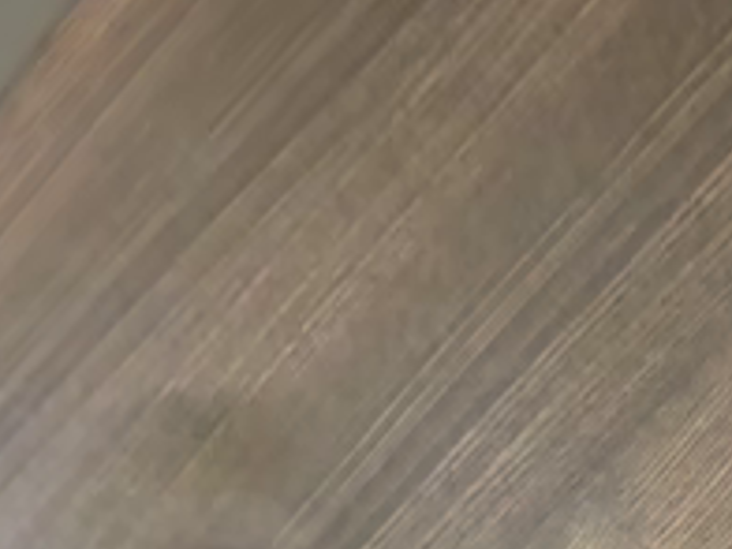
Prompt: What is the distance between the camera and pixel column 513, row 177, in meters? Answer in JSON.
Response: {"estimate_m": 0.405}

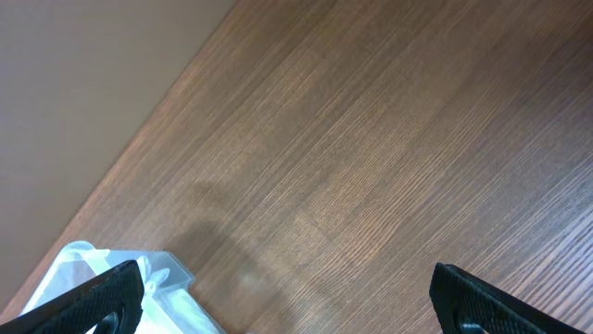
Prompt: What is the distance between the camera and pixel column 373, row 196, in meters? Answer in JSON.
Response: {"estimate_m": 0.355}

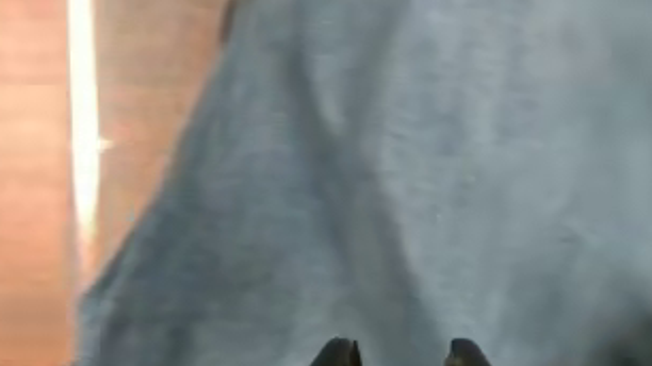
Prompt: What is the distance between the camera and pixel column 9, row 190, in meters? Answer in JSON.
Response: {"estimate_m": 0.290}

